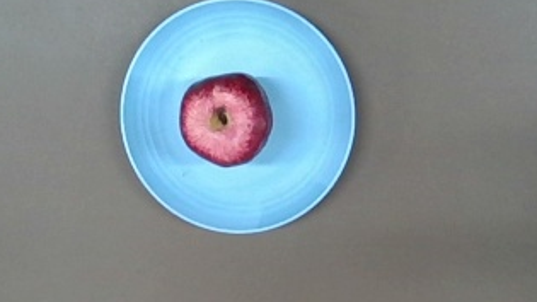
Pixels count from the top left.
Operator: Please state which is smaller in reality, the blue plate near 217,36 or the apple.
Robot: apple
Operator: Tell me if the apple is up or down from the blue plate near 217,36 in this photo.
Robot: down
